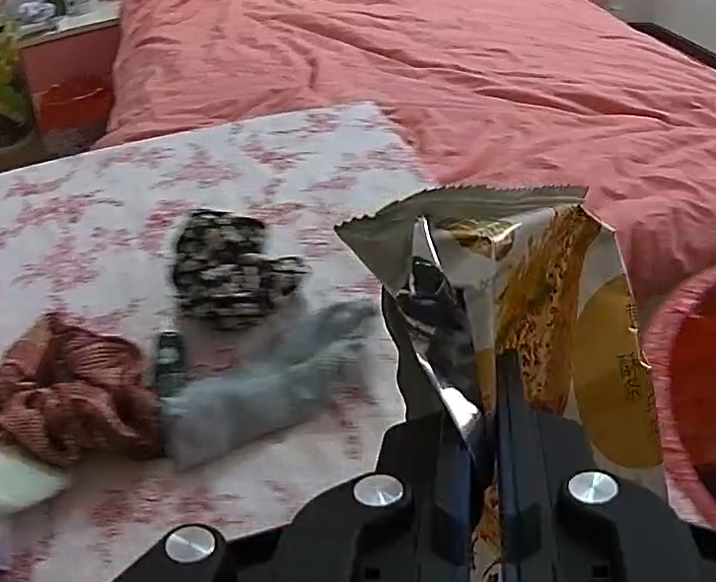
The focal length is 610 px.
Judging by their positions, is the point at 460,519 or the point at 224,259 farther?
the point at 224,259

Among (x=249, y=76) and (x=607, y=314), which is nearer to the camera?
(x=607, y=314)

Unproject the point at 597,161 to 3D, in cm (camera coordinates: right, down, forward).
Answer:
(38.8, -21.0, 92.2)

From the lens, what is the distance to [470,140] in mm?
1021

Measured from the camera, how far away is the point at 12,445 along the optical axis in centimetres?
24.9

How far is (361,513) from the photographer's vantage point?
0.244 feet

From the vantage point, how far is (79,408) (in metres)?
0.25

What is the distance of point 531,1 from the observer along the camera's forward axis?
5.607ft

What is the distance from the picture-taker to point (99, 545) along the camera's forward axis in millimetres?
234

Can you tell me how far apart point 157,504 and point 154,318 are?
12.1cm

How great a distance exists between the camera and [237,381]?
0.903 feet

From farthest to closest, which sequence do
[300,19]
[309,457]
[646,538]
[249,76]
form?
[300,19] > [249,76] > [309,457] > [646,538]

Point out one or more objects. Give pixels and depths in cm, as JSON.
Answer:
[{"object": "grey cloth", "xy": [273, 386], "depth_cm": 27.9}, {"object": "pink bed", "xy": [490, 70], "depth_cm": 129.7}, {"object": "brown scrunchie", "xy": [66, 396], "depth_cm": 25.5}, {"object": "black patterned cloth", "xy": [229, 267], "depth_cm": 30.6}]

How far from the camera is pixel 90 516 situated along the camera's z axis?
0.24 meters

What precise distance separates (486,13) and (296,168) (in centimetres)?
142.9

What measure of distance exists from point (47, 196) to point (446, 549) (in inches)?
18.52

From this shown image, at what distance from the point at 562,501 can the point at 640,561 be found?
0.58 inches

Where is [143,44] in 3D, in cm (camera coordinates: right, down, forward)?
(-63.6, -66.2, 155.1)
